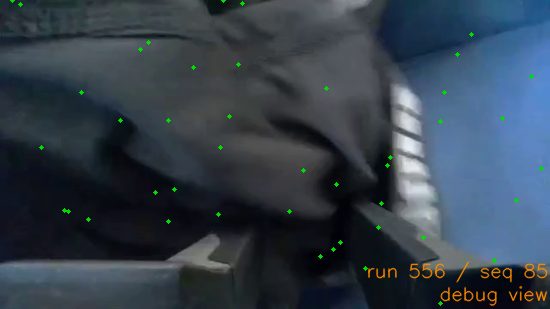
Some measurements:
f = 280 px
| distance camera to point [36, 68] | 7.3 centimeters |
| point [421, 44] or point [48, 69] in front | point [48, 69] |
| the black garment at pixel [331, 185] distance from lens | 9.2 centimeters |
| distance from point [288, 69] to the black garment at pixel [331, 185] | 4.0 centimeters |
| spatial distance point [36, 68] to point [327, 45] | 8.6 centimeters |
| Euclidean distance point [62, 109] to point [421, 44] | 22.5 centimeters |
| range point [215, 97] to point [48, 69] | 4.4 centimeters |
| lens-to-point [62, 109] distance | 7.9 centimeters |
